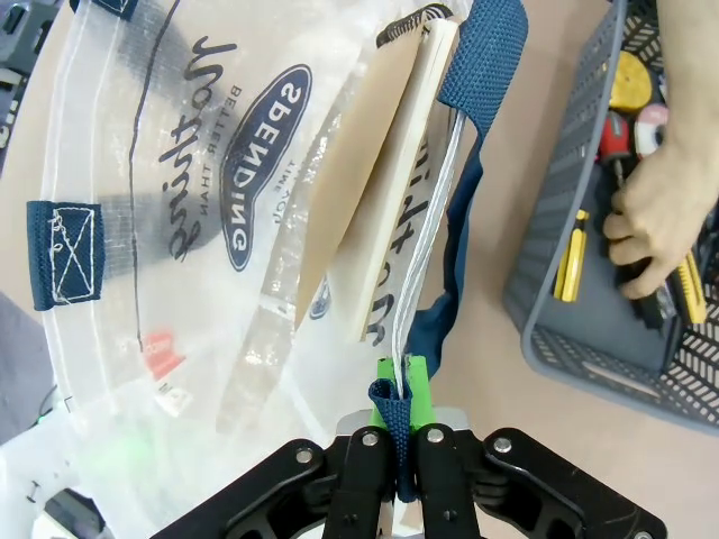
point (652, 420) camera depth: 35.9cm
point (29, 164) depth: 38.3cm
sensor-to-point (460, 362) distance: 36.8cm
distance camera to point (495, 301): 35.6cm
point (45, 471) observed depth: 43.1cm
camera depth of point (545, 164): 33.3cm
